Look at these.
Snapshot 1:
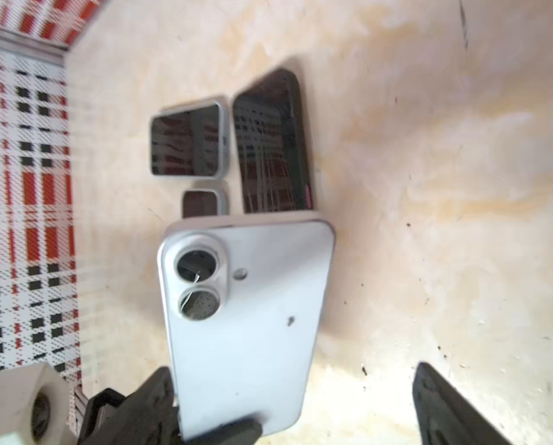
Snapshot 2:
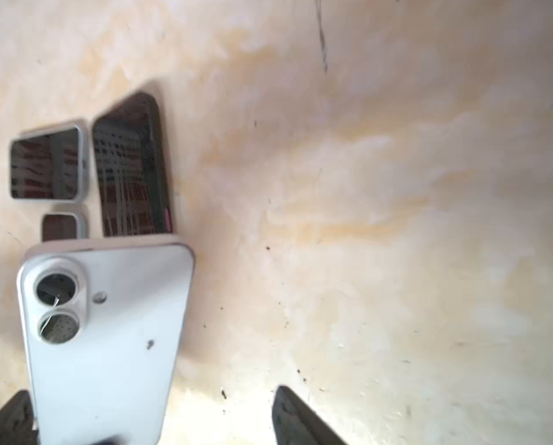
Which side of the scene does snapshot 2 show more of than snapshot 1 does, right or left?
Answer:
right
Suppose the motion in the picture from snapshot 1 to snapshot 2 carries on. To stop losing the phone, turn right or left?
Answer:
left
